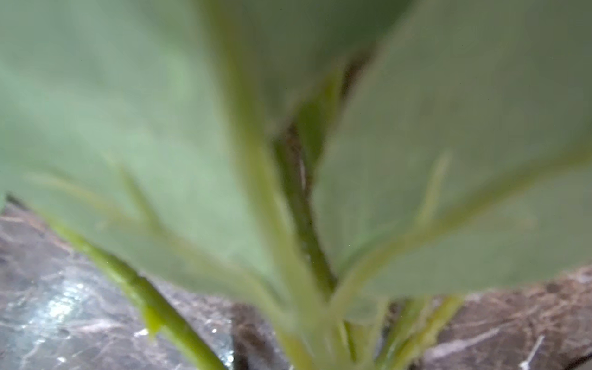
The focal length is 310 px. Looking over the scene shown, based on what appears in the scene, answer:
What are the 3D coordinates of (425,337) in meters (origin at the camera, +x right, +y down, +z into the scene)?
(0.037, 0.041, 0.083)

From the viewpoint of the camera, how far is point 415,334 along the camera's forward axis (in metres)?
0.084

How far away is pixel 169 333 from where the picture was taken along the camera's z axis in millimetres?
79

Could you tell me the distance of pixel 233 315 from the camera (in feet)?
0.269

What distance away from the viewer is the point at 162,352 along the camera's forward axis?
88 mm

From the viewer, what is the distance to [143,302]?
0.077 metres

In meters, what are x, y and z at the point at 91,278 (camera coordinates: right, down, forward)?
(-0.049, 0.022, 0.079)

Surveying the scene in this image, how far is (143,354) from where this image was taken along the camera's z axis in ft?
0.290

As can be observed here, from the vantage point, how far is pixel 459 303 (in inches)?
3.02

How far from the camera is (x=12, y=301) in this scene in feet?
0.270

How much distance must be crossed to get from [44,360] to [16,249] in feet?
0.118

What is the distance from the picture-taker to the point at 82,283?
80mm

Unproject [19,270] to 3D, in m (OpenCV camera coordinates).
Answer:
(-0.065, 0.019, 0.079)

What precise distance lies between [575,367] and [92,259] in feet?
0.460
